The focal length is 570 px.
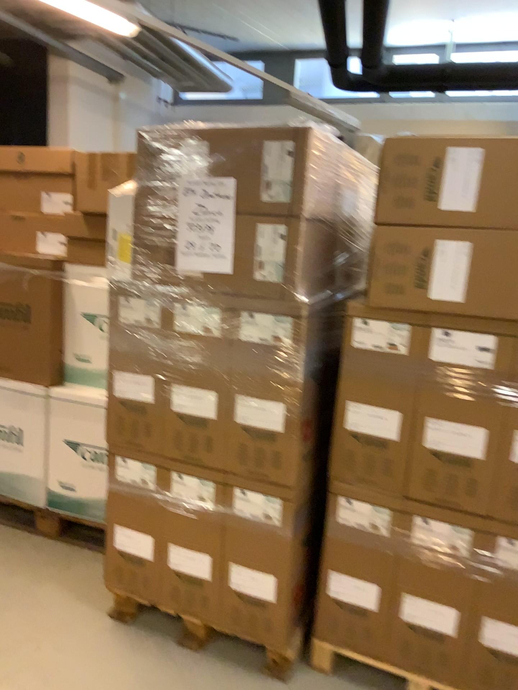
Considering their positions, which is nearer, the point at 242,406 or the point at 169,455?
the point at 242,406

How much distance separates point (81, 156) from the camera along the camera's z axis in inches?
101

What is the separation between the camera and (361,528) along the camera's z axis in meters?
1.97

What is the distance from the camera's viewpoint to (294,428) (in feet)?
6.24

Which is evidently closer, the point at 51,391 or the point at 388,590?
the point at 388,590

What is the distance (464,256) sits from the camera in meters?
1.70

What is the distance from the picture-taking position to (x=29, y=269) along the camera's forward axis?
272cm

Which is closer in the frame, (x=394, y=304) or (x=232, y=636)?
(x=394, y=304)

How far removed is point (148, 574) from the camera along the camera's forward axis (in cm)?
223

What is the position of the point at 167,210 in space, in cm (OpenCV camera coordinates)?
(-30, -42, 191)

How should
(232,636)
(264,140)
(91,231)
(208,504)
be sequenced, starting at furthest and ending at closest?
1. (91,231)
2. (232,636)
3. (208,504)
4. (264,140)

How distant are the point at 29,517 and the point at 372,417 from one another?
6.44ft

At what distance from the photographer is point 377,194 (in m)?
1.77

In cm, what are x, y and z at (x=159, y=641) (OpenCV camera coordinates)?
(-38, 116, 219)

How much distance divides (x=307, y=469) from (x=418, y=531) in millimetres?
460

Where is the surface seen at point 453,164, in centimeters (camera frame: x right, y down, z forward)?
(57, -51, 167)

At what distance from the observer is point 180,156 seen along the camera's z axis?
186 centimetres

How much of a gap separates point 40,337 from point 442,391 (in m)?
1.91

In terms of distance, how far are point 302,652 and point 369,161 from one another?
1812 mm

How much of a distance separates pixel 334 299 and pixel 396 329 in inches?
12.1

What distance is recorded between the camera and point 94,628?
2.23 metres

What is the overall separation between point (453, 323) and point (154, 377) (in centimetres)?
102

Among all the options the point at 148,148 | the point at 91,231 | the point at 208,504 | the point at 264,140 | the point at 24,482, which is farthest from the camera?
the point at 24,482
